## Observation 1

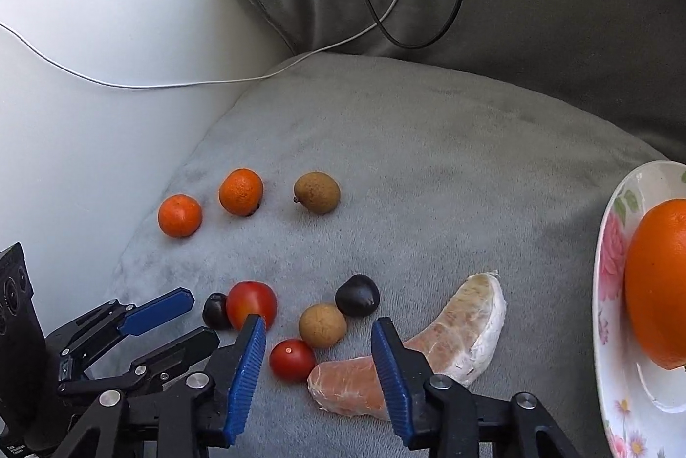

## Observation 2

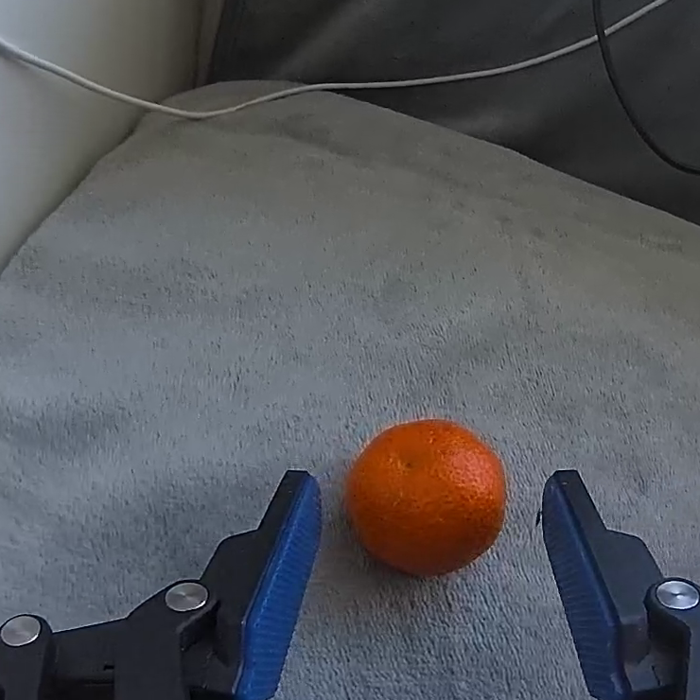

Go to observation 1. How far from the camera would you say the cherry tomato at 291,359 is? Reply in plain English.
The depth is 15.0 cm.
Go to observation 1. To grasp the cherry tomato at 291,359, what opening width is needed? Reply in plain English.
Maybe 2.4 cm.
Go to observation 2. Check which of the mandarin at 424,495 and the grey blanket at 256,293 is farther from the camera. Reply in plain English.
The grey blanket sits farther back.
